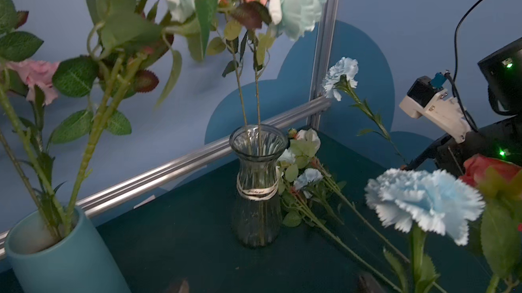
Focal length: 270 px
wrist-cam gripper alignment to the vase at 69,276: 20.6 centimetres left, 16.2 centimetres down.
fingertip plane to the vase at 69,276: 11.2 centimetres.
